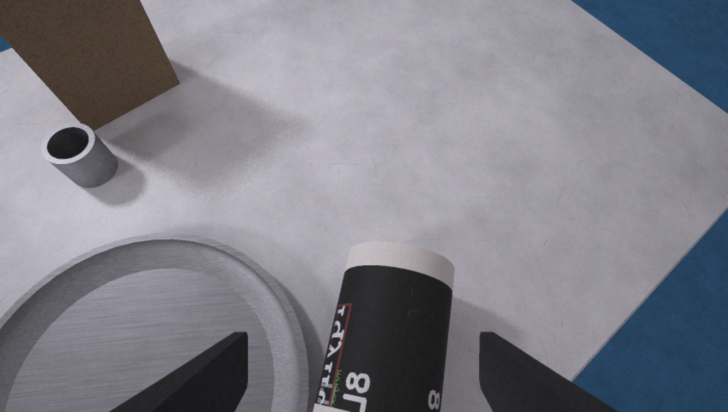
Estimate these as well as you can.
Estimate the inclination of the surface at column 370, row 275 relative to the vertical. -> 57 degrees
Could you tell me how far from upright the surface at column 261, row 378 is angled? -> 90 degrees
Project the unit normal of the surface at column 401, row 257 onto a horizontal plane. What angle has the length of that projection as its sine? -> 6 degrees
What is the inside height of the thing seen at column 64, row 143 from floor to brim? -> 3.1 cm
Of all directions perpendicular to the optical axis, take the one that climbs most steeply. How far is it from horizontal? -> 26 degrees
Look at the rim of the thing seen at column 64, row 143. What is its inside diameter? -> 2.7 cm
